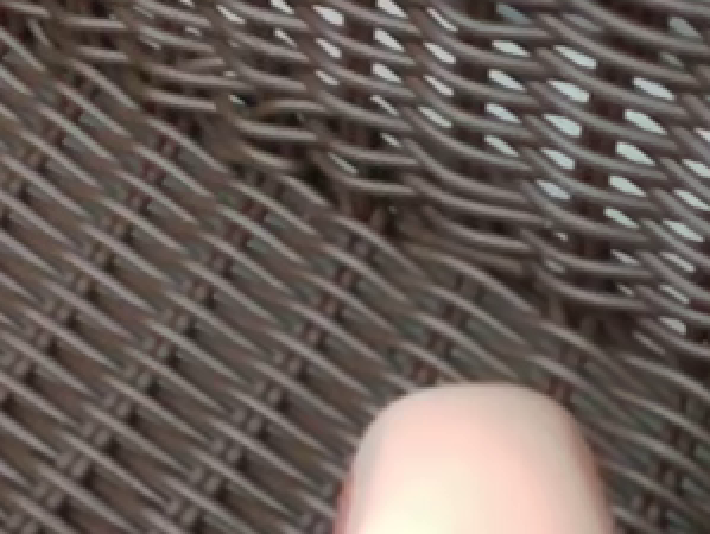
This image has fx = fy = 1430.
Work out how far the spot at (663, 504) is from the camera's viewpoint. Give it in cm. Tell me briefly.
Answer: Seen from the camera, the spot at (663, 504) lies at a depth of 27.4 cm.
Work out how far the spot at (319, 395) is from the camera's viewpoint. Give it in cm. Tell me briefly.
Answer: Seen from the camera, the spot at (319, 395) lies at a depth of 29.3 cm.
Work out how far the spot at (172, 407) is from the camera's viewpoint. Give it in cm. Tell me briefly.
Answer: Seen from the camera, the spot at (172, 407) lies at a depth of 29.4 cm.
Work out how far the spot at (328, 352) is from the camera's viewpoint. Give it in cm. Tell me briefly.
Answer: Seen from the camera, the spot at (328, 352) lies at a depth of 29.7 cm.
